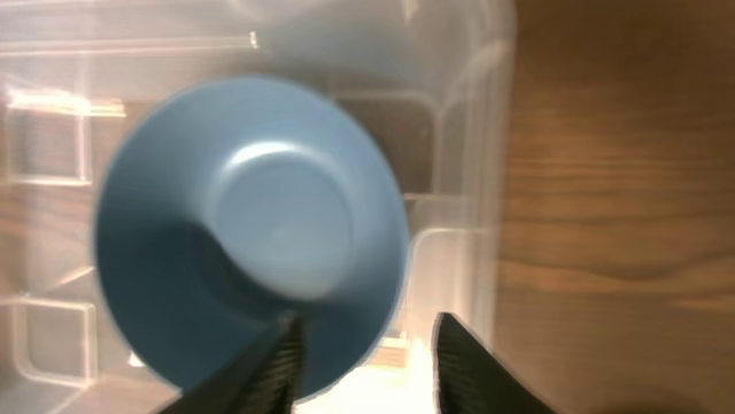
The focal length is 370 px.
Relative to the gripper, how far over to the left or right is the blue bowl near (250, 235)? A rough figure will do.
Best guess: 9cm to the left.
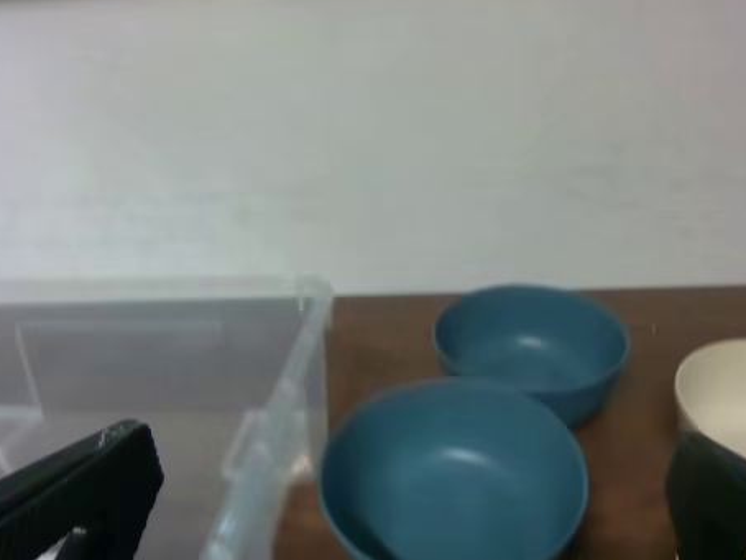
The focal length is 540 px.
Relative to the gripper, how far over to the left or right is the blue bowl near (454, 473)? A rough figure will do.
Best guess: 4cm to the right.
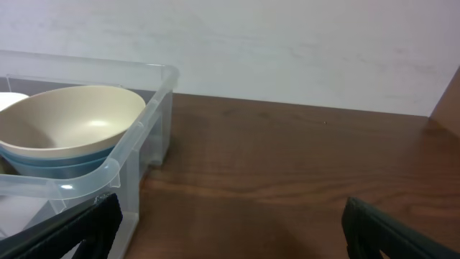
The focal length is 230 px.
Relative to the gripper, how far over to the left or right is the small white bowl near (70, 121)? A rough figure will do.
Best guess: 24cm to the left.
